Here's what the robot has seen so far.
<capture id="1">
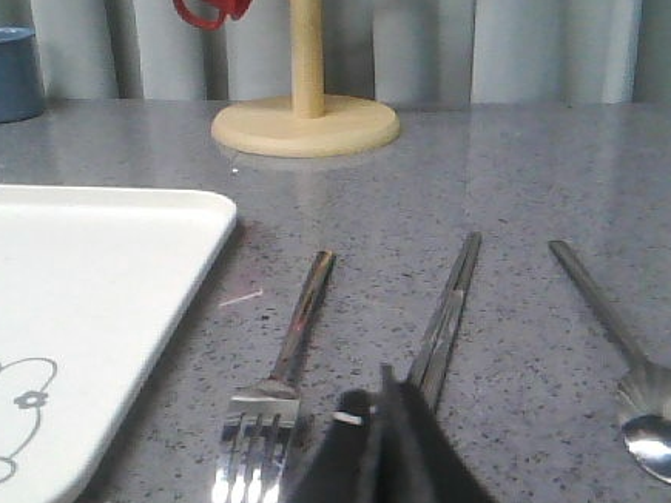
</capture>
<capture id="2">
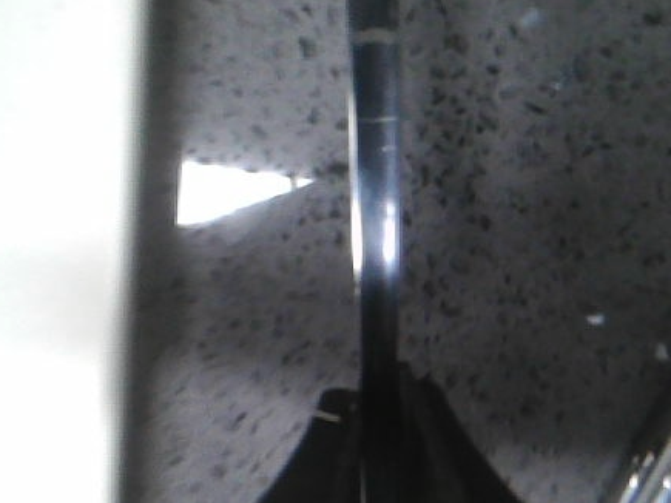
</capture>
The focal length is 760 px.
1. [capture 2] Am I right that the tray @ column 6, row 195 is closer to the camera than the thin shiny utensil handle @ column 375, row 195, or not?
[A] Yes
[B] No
[B]
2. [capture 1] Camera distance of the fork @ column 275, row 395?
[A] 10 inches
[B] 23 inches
[A]
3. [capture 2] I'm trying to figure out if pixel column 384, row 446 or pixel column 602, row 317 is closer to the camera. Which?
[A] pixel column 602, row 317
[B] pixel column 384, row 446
[B]
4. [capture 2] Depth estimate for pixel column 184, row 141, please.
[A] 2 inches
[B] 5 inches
[B]
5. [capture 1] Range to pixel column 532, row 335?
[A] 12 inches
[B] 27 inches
[A]
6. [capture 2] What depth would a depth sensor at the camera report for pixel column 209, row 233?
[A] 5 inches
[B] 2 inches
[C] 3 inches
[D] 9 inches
[A]
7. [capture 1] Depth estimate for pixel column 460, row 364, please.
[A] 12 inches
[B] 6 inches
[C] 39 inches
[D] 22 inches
[A]
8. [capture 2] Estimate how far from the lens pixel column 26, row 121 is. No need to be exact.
5 inches
